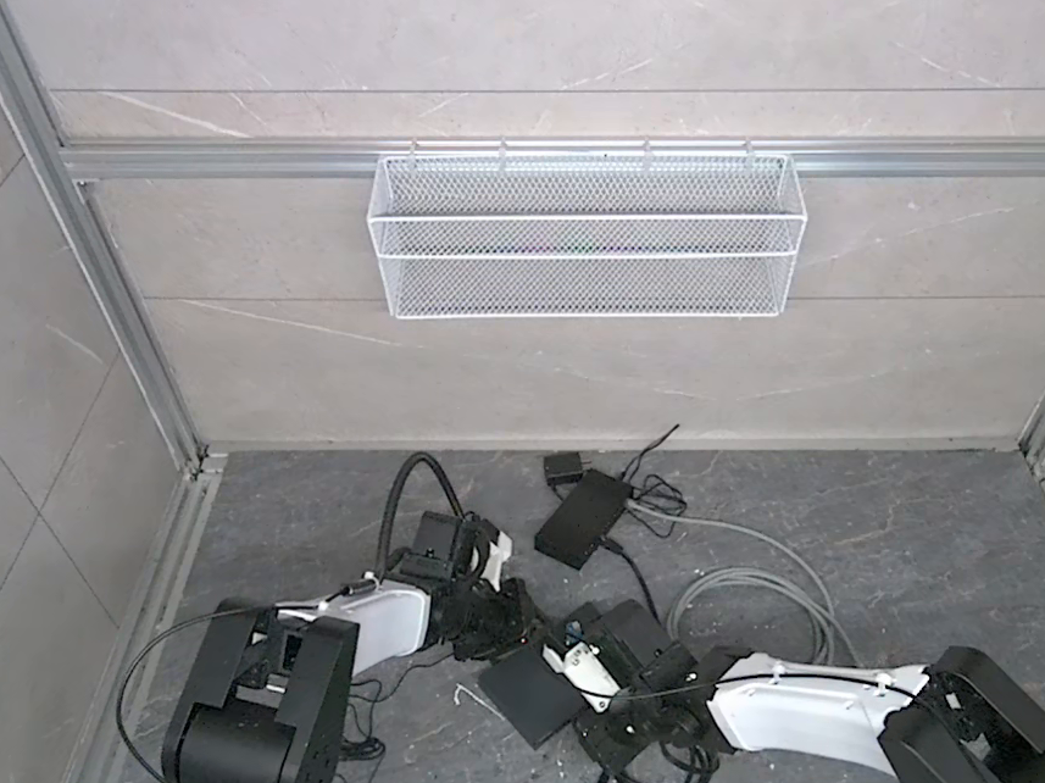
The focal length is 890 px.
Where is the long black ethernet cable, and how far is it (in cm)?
(605, 539), 112.4 cm
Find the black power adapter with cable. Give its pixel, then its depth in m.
(562, 468), 1.200 m
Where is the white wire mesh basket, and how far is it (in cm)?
(442, 251), 95.9 cm
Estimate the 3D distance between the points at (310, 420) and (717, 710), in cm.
78.4
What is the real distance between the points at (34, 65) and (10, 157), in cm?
9.3
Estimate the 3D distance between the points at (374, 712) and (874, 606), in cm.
59.8
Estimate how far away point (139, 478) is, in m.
1.179
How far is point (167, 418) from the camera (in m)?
1.210
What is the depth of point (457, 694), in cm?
99.0
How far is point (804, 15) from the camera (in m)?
0.844
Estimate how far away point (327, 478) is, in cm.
121.4
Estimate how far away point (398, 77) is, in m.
0.892
